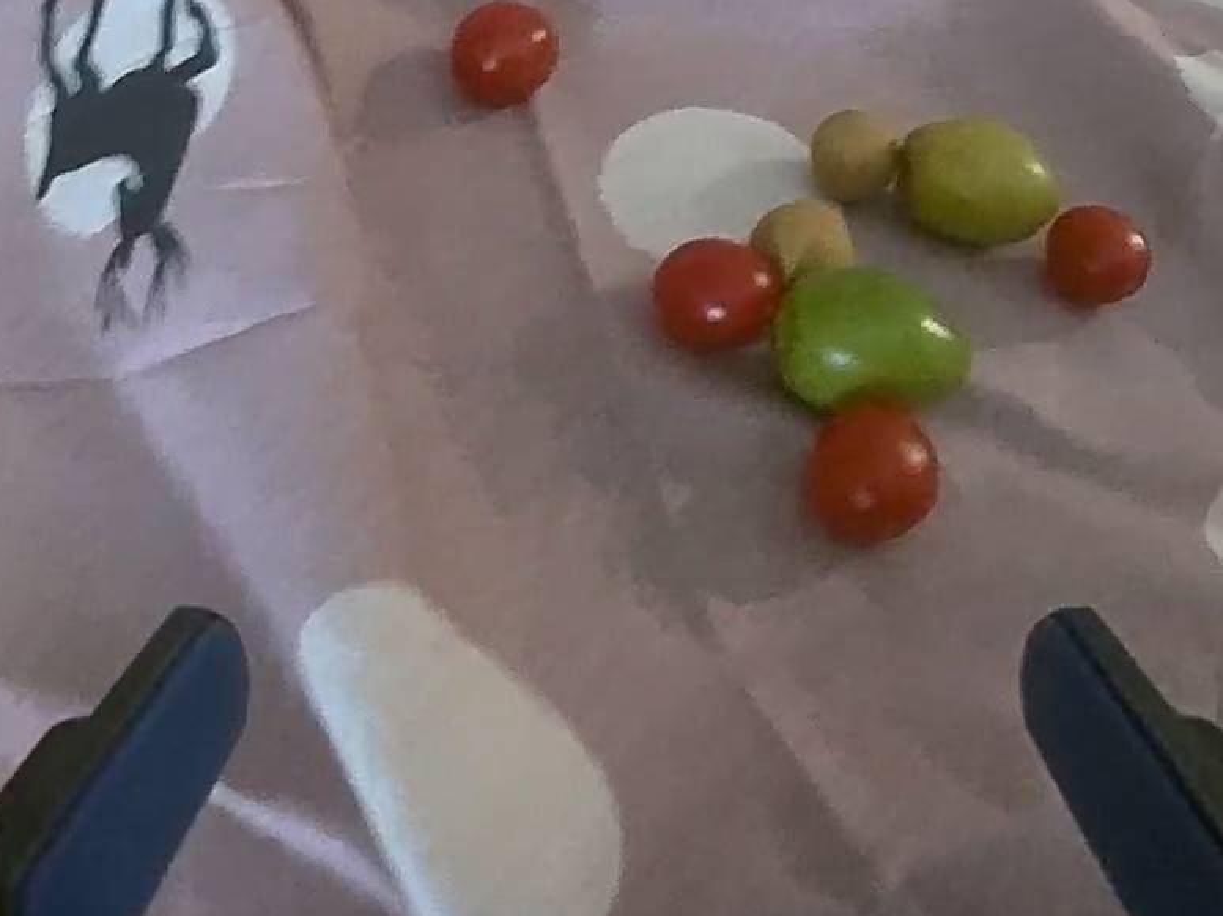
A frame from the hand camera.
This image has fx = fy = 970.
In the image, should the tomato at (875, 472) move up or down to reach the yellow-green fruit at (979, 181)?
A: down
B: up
B
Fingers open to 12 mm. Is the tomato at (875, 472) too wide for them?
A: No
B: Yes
B
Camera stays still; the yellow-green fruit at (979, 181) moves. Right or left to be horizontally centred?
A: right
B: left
B
